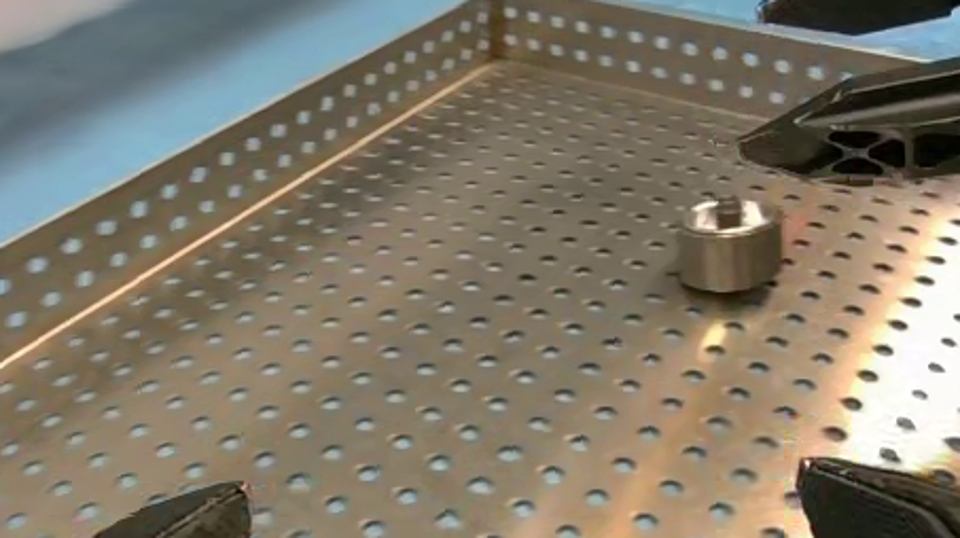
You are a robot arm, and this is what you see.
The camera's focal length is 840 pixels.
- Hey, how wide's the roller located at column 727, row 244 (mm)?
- 34 millimeters
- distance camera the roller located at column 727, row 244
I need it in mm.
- 276 millimeters
